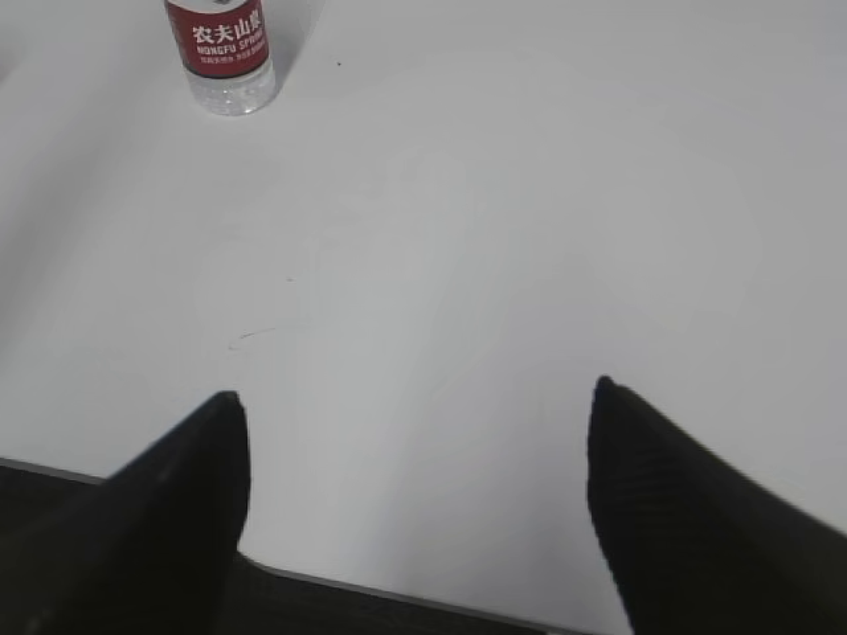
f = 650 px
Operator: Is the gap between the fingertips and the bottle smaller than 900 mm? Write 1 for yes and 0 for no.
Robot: 1
